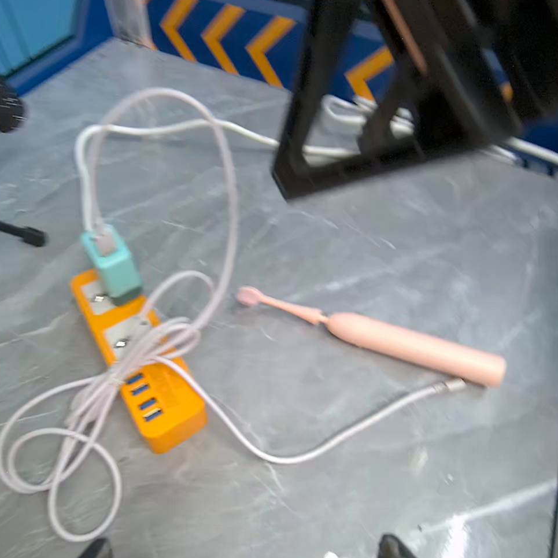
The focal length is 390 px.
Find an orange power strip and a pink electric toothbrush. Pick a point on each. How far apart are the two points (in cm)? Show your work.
Orange power strip: pixel (165, 405), depth ≈ 27.5 cm
Pink electric toothbrush: pixel (365, 332), depth ≈ 32.0 cm
Offset across the image ≈ 16.3 cm
Depth offset = 32.0 − 27.5 = 4.5 cm
Distance = √(offset across the image² + depth offset²) = √(16.3² + 4.5²) = 16.9 cm
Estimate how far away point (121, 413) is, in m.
0.304
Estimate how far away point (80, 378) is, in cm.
31.9
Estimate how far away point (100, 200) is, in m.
0.428
